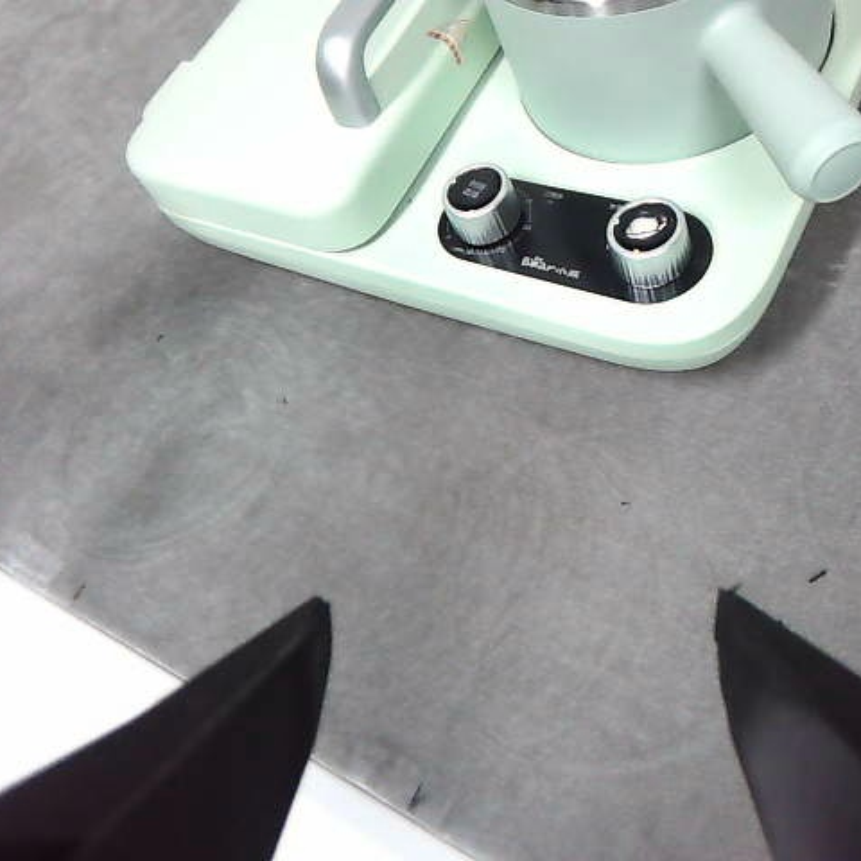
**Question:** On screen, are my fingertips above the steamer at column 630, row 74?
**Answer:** No.

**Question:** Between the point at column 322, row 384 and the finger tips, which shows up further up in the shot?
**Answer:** The point at column 322, row 384.

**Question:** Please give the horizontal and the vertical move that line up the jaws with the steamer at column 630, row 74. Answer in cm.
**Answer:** 4.5 centimetres right, then 8.7 centimetres up.

